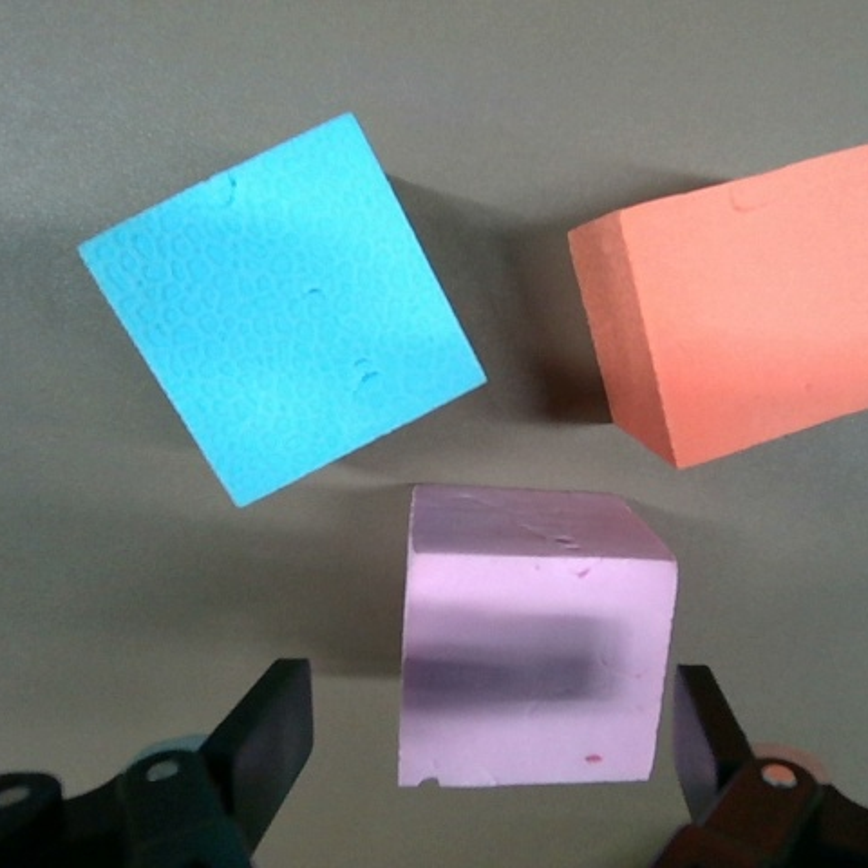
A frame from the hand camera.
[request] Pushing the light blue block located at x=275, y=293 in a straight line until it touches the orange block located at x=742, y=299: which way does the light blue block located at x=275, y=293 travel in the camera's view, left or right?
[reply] right
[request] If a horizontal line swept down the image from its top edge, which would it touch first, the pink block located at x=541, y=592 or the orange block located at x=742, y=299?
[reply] the orange block
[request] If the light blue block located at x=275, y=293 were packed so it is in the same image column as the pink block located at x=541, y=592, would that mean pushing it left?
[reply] no
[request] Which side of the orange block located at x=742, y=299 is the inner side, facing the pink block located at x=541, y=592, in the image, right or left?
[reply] left
